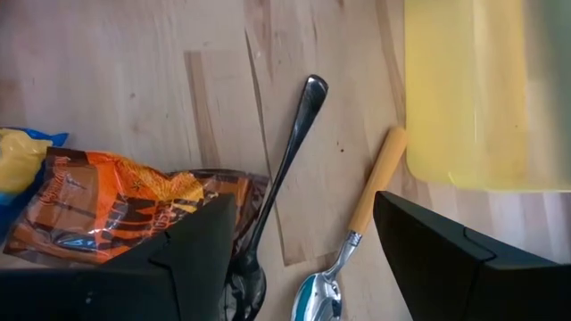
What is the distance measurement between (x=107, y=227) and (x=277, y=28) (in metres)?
0.17

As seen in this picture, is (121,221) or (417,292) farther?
(121,221)

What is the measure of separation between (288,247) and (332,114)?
105 millimetres

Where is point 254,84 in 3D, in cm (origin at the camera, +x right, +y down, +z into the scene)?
(-2.1, -5.3, 20.4)

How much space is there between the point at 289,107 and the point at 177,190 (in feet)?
0.32

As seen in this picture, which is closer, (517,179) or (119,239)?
(119,239)

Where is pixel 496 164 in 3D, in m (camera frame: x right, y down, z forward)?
(0.215, 0.005, 0.290)

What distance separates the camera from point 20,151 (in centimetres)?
13.7

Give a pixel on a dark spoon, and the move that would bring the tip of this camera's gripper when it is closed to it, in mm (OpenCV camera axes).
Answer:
(284, 168), offset (-10, -12, 94)

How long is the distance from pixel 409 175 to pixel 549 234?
206mm

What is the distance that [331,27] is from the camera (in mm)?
230

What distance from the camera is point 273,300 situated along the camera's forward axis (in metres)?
0.20

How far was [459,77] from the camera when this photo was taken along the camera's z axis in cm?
21.3

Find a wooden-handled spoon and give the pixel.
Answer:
[371,196]

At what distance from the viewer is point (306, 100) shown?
214 millimetres

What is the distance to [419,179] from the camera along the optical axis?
0.24m

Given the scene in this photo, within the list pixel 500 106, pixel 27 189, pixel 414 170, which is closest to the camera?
pixel 27 189

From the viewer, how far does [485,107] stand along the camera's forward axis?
289 mm

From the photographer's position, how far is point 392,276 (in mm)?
237
